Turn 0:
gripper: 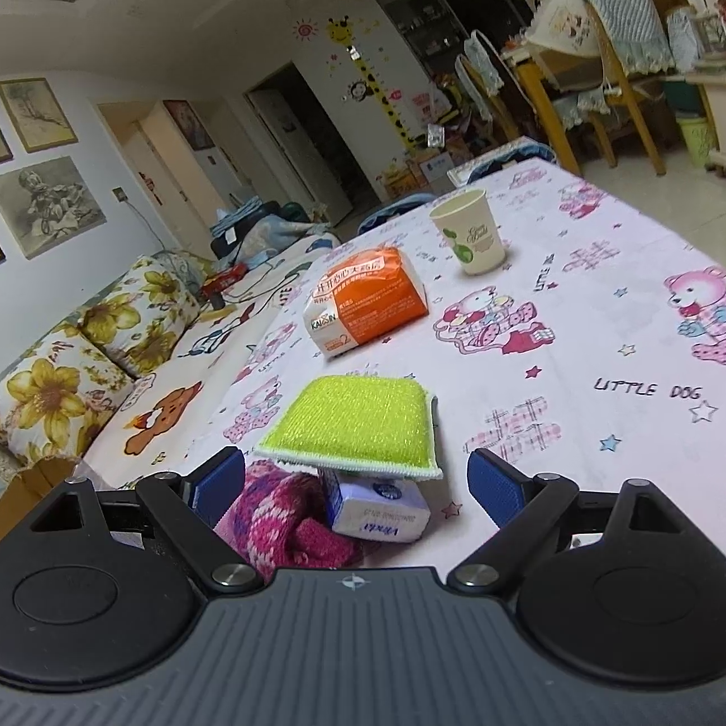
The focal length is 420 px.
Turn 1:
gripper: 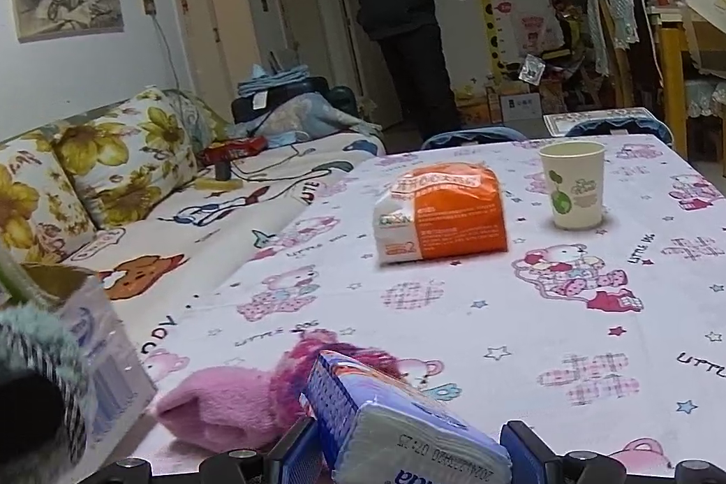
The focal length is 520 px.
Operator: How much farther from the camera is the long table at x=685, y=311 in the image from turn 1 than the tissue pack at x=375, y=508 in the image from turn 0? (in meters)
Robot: 0.128 m
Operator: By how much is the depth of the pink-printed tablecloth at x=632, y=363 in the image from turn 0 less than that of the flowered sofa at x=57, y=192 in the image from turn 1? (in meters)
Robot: 0.796 m
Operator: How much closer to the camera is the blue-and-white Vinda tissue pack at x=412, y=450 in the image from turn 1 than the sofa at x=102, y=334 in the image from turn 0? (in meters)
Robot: 1.091 m
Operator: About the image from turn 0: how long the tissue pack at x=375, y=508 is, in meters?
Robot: approx. 0.049 m
